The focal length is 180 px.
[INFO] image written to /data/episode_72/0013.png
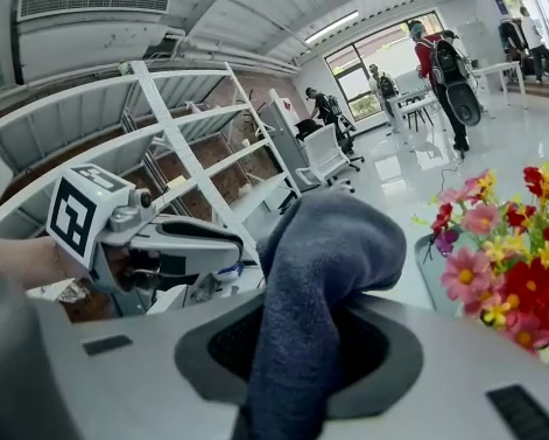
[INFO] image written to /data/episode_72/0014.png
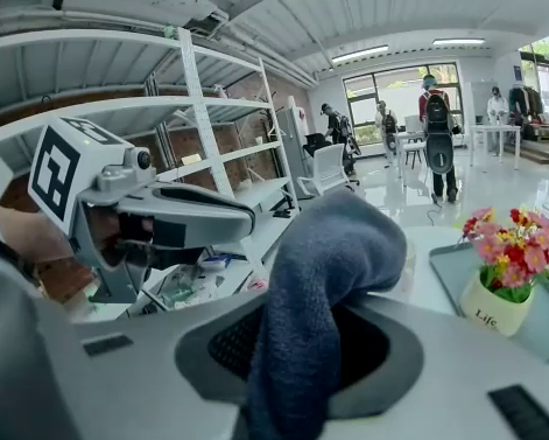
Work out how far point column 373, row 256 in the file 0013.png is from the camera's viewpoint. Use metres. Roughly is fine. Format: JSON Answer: {"estimate_m": 0.1}
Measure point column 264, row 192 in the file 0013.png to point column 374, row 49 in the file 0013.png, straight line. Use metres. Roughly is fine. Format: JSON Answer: {"estimate_m": 4.6}
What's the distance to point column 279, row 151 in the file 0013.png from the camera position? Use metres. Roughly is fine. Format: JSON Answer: {"estimate_m": 2.4}
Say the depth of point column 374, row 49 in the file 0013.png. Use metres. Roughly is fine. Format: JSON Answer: {"estimate_m": 2.6}
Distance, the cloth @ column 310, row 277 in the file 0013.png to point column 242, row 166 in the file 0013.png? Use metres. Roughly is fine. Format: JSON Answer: {"estimate_m": 2.3}
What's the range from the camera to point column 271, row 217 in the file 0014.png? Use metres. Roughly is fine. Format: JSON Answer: {"estimate_m": 2.1}
